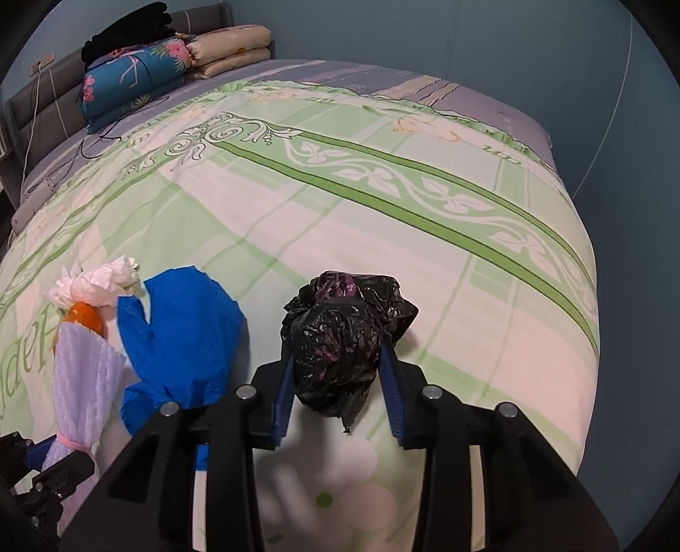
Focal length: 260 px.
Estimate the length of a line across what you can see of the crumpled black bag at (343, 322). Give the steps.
True span ≈ 7.4 cm
Edge pixels: (299, 400), (371, 274)
Span in pixels = √((371 - 299)² + (400 - 274)²) = 145 px
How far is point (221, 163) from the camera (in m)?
0.290
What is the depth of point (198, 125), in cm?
39.3
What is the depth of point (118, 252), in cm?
20.5
